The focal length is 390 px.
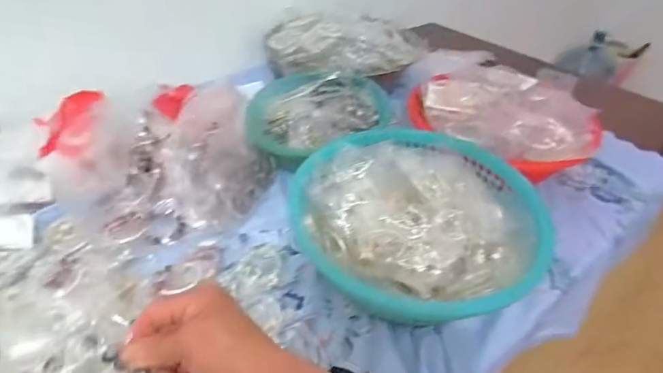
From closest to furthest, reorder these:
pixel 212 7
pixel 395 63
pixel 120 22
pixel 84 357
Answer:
pixel 84 357, pixel 395 63, pixel 120 22, pixel 212 7

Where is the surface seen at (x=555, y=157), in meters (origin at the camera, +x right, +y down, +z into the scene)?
(0.345, -0.045, 0.602)

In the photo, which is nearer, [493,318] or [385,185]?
[493,318]

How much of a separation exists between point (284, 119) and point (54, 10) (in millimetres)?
671

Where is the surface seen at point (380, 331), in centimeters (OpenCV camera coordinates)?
(5.5, 16.3, 44.0)

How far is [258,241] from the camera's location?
554mm

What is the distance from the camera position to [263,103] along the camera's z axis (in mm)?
723

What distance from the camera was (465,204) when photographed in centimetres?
49.6

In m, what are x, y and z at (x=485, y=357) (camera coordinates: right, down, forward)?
(0.168, 0.186, 0.426)

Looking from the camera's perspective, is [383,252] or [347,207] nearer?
[383,252]

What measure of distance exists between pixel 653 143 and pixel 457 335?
972 millimetres

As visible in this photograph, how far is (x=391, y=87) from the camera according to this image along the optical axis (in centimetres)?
93.0

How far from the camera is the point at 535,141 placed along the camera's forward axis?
1.953 ft

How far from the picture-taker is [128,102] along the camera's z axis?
3.483ft

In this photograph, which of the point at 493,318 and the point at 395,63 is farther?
the point at 395,63

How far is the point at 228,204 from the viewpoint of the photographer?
57.0 centimetres

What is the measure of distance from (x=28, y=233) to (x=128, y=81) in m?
0.645

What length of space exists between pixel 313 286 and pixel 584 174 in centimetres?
51.3

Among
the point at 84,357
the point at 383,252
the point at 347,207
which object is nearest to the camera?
the point at 84,357

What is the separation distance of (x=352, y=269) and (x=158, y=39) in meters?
0.956

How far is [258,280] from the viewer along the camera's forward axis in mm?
497

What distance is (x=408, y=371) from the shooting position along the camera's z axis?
39.9 cm

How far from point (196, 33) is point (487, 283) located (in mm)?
1055
